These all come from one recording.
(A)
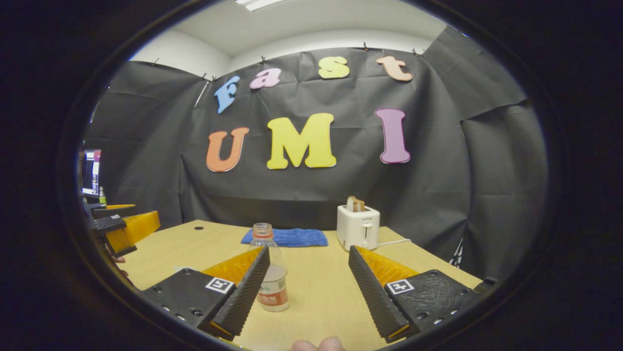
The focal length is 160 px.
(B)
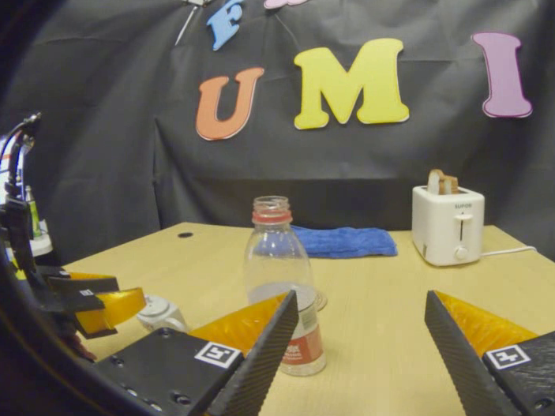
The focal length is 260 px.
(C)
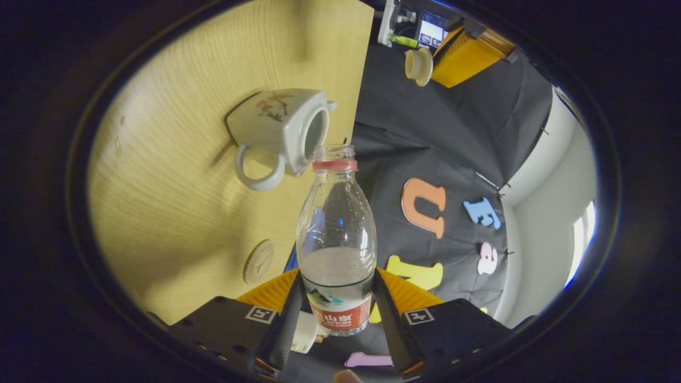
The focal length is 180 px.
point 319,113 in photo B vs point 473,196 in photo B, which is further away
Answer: point 319,113 in photo B
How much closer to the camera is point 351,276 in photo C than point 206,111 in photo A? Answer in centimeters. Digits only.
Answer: 91.5
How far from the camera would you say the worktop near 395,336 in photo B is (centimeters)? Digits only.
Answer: 26.6
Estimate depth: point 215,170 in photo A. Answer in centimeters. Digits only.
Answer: 87.0
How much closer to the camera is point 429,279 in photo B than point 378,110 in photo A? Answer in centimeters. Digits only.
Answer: 32.1
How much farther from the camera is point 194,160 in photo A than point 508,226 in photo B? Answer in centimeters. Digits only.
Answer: 43.5
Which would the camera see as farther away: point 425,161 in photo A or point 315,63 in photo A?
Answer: point 315,63 in photo A
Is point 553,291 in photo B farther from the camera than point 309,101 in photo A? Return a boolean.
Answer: false
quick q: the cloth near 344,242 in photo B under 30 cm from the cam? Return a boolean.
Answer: false
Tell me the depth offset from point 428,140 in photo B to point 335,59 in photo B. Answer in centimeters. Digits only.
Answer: 11.0
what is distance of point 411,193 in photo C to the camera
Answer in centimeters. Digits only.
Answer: 83.7
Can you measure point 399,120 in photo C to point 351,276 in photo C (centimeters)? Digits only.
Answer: 106.6
